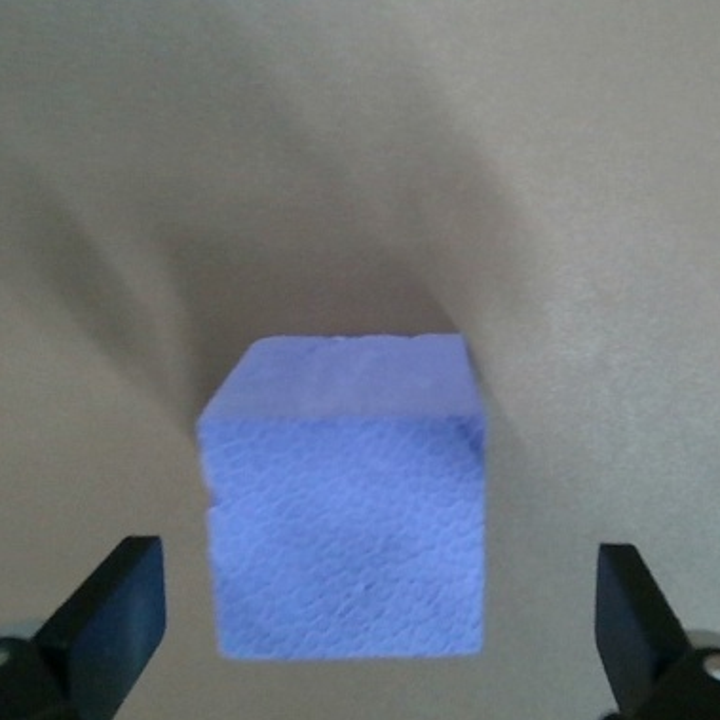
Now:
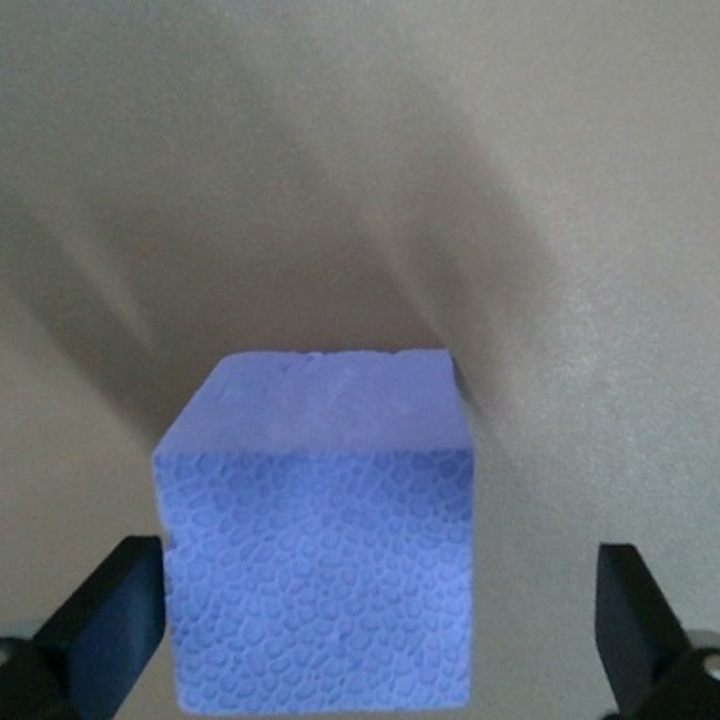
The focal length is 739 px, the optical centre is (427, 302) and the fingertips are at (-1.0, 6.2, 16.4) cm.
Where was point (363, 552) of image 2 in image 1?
[386, 510]
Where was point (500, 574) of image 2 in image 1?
[510, 545]
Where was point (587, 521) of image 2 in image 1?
[591, 495]
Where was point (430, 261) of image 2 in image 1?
[444, 252]
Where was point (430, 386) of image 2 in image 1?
[445, 365]
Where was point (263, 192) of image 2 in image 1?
[290, 189]
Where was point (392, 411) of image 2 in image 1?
[411, 385]
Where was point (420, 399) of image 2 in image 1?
[437, 376]
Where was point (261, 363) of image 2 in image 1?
[290, 346]
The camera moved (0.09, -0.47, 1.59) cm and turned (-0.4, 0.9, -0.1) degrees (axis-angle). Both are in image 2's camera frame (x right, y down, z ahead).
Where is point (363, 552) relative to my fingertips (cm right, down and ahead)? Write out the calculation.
In image 1: (386, 510)
Lens distortion: small
Without the rotation = (386, 510) rotated by (0.4, -0.9, 0.1) degrees = (374, 505)
Disparity in y = 505 - 552 = -47 px
Pixels from centre = 505 - 302 = 203 px
Depth = (focal length * move down - pixels from centre * move ahead) / disparity = (739 * (-0.47) - 203 * 1.59) / (-47) = (-347.33 - 322.77) / (-47) = -670.1 / (-47) = 14.3 cm
Right of the camera = (x - centre x) * depth / focal length = (363 - 427) * 14.3 / 739 = -1.2 cm
Down from the camera = (y - centre y) * depth / focal length = (552 - 302) * 14.3 / 739 = 4.8 cm
Offset = (right, down, depth) - fingertips = (-1.2, 4.8, 14.3) - (-1.0, 6.2, 16.4) = (-0.2, -1.4, -2.1) cm
Is that point where the fingertips would close? maybe
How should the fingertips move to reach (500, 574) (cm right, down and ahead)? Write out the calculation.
In image 1: (510, 545)
Lens distortion: small
Without the rotation = (510, 545) rotated by (0.4, -0.9, 0.1) degrees = (498, 539)
Disparity in y = 539 - 574 = -35 px
Pixels from centre = 539 - 302 = 237 px
Depth = (focal length * move down - pixels from centre * move ahead) / disparity = (739 * (-0.47) - 237 * 1.59) / (-35) = (-347.33 - 376.83) / (-35) = -724.16 / (-35) = 20.7 cm
Right of the camera = (x - centre x) * depth / focal length = (500 - 427) * 20.7 / 739 = 2.0 cm
Down from the camera = (y - centre y) * depth / focal length = (574 - 302) * 20.7 / 739 = 7.6 cm
Offset = (right, down, depth) - fingertips = (2.0, 7.6, 20.7) - (-1.0, 6.2, 16.4) = (3.0, 1.4, 4.3) cm
Is that point where the fingertips would close? no
